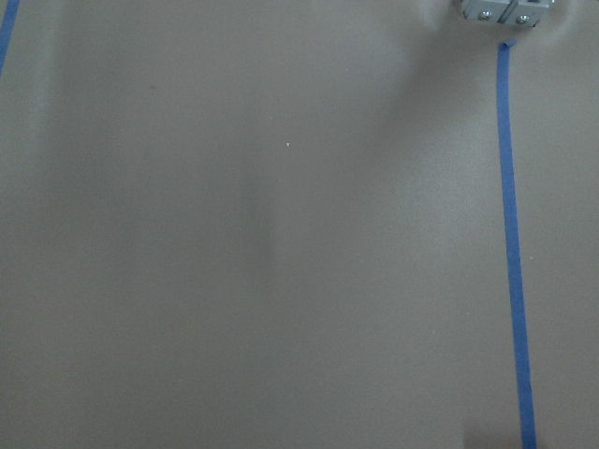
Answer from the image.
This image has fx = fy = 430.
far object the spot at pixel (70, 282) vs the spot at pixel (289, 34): the spot at pixel (289, 34)
